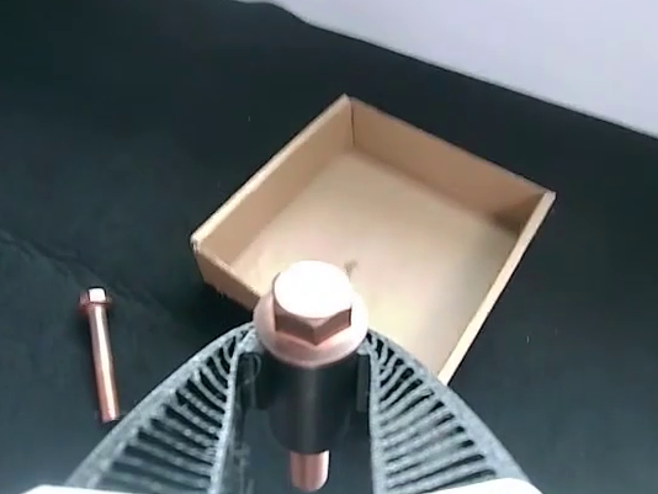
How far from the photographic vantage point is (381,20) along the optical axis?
0.459 meters

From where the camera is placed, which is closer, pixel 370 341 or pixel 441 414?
pixel 441 414

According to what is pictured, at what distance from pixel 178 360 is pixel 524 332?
0.200 meters

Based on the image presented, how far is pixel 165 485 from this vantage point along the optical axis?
85 mm

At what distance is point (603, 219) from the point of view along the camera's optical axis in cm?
38.0

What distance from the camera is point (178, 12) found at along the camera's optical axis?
504 mm

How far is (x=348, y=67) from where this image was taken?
0.466 m

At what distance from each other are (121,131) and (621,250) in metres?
0.358

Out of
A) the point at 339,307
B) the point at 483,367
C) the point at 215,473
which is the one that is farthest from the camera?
the point at 483,367

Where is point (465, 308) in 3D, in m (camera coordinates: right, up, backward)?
(0.080, -0.036, -0.332)

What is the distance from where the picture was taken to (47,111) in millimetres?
427

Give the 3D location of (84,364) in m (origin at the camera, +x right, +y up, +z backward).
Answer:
(-0.135, -0.064, -0.308)

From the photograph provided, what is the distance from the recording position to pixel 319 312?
4.34 inches

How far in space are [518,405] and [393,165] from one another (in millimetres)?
180

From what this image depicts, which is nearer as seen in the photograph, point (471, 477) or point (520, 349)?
point (471, 477)

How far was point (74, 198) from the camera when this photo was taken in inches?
14.84

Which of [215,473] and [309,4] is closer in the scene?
[215,473]

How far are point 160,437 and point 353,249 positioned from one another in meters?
0.271

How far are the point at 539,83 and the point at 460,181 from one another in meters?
0.135

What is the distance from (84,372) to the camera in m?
0.305

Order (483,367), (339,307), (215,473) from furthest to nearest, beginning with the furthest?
(483,367) > (339,307) > (215,473)

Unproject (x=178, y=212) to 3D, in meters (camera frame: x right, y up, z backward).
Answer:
(-0.101, 0.023, -0.372)

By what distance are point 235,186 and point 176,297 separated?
0.094m
